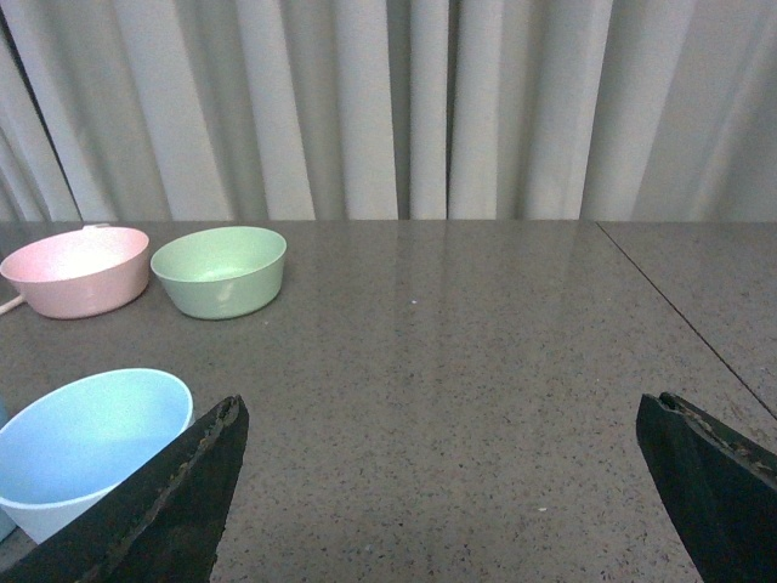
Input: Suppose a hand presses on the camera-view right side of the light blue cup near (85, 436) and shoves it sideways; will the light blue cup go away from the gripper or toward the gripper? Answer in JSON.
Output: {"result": "away from the gripper"}
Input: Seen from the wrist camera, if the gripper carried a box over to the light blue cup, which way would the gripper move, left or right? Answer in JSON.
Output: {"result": "left"}
